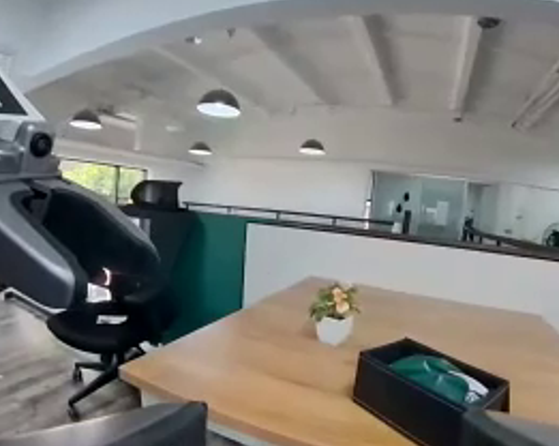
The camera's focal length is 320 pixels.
[request] What is the depth value of point <178, 67>?
Options: 5.22 m | 8.12 m
[reply] 5.22 m
[request] What is the depth value of the green tissues near <442, 376>?
Options: 0.18 m | 0.41 m | 0.27 m | 0.12 m
[reply] 0.41 m
[request] What is the depth value of point <358, 88>?
Options: 19.98 m | 5.62 m | 10.60 m
[reply] 5.62 m
[request] What is the depth value of point <358, 35>?
Options: 4.05 m | 2.18 m
[reply] 4.05 m
[request] What is the depth value of point <279, 35>?
Options: 4.35 m | 3.07 m
[reply] 4.35 m
[request] What is the depth value of point <230, 224>?
Options: 2.52 m | 3.75 m | 1.13 m | 1.69 m
[reply] 1.69 m
[request] Which is closer to the camera if you compare point <482, 211> and point <545, 61>?
Options: point <482, 211> | point <545, 61>
[reply] point <545, 61>
[request] I want to know how far the green tissues near <442, 376> is from point <279, 35>.
Options: 4.90 m | 2.64 m
[reply] 4.90 m
